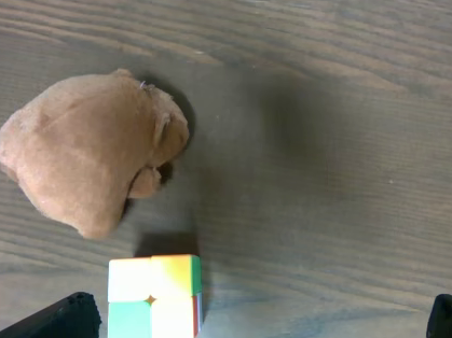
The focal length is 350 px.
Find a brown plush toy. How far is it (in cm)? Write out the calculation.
Pixel: (86, 141)
Opposite edges: (31, 201), (154, 87)
Size in the image = sqrt((154 - 31)^2 + (201 - 87)^2) = 168 px
Actual size: about 9.8 cm
Depth = focal length * actual size / size in the image = 350 * 9.8 / 168 = 20.4 cm
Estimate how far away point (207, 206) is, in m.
0.269
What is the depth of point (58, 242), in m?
0.256
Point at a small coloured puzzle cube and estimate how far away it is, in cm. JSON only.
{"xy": [153, 292], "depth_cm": 20.4}
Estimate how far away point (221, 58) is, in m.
0.297
